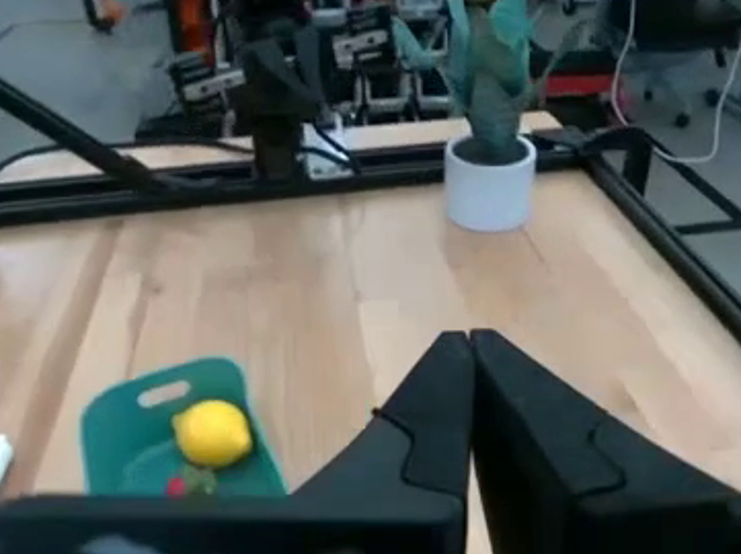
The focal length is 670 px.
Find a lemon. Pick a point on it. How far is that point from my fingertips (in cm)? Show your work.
Where the fingertips would meet: pixel (466, 357), depth ≈ 10.9 cm
Lemon: pixel (214, 433), depth ≈ 42.5 cm
Ahead = object depth − fingertip depth = 42.5 − 10.9 = 31.6 cm
Right of the fingertips ≈ -13.0 cm
Down from the fingertips ≈ 10.3 cm
Total distance = √(ahead² + right² + down²) = √(31.6² + (-13.0)² + 10.3²) = 35.7 cm
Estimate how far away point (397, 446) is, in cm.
6.6
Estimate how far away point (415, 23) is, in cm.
225.0
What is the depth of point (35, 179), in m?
0.767
